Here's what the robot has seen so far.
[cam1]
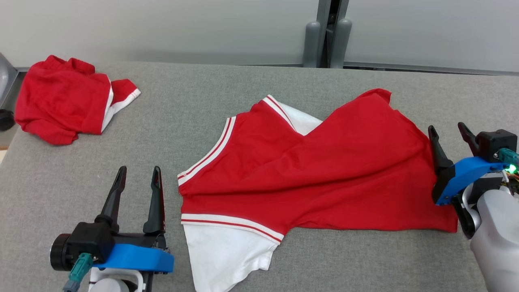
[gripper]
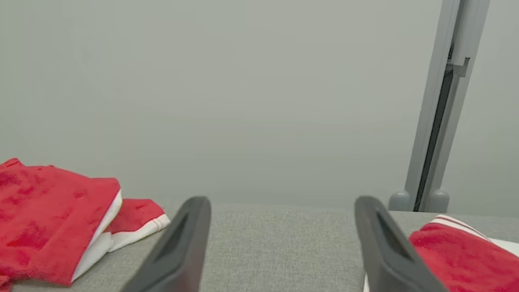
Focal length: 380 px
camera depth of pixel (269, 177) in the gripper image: 74 cm.
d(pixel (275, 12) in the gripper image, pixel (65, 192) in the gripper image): 45 cm.
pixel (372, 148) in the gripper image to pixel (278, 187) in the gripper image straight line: 20 cm.
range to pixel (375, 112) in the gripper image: 69 cm.
